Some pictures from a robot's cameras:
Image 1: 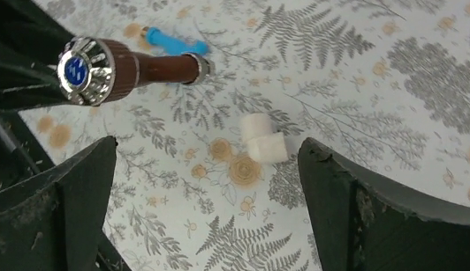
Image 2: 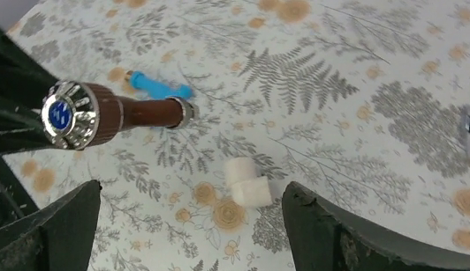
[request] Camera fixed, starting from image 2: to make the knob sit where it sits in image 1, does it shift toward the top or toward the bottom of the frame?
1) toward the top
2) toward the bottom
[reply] 1)
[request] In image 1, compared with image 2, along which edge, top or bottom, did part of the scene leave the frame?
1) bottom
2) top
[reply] 2)
